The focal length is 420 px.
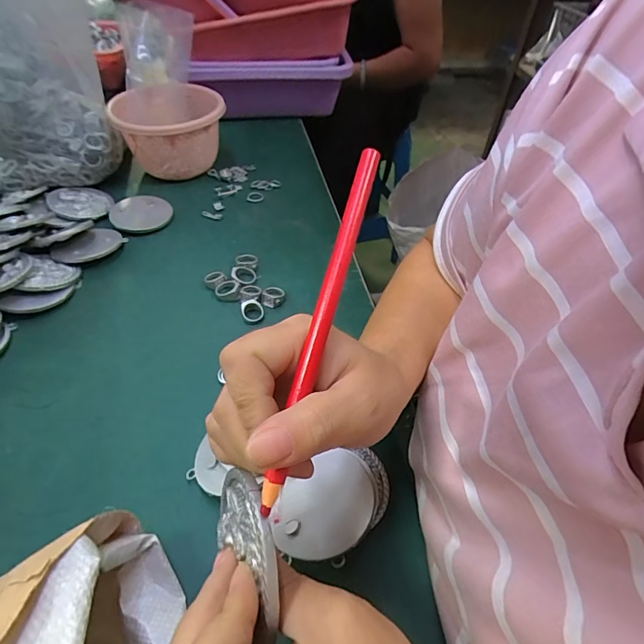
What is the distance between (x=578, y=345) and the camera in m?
0.163

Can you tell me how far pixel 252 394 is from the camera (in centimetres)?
16.5

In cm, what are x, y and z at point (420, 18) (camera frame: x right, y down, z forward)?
(21.4, -65.9, 90.1)

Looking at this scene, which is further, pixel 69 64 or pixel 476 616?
pixel 69 64

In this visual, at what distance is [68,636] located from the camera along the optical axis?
0.159 m

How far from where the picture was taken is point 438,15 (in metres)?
0.926

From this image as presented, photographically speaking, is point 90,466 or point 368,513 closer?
point 368,513

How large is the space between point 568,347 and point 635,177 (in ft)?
0.221

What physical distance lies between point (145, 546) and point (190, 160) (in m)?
0.500

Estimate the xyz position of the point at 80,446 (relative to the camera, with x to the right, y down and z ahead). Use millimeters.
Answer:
(-191, 99, 330)

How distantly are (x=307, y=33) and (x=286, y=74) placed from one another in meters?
0.062

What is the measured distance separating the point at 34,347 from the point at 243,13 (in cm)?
48.8

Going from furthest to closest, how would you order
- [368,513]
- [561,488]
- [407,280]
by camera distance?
[407,280] > [368,513] > [561,488]

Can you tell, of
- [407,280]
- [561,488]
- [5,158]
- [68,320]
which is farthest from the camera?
[5,158]

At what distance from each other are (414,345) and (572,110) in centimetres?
14.3

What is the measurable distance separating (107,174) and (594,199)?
574 millimetres

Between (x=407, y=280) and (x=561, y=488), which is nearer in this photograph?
(x=561, y=488)

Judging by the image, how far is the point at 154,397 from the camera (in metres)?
0.363

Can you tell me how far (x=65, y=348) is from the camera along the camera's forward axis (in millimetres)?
393

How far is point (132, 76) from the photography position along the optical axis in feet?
1.748

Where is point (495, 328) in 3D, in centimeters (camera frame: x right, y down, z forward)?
(8.8, 0.3, 21.2)

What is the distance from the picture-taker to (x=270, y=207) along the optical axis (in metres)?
0.560

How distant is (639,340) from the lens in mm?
145
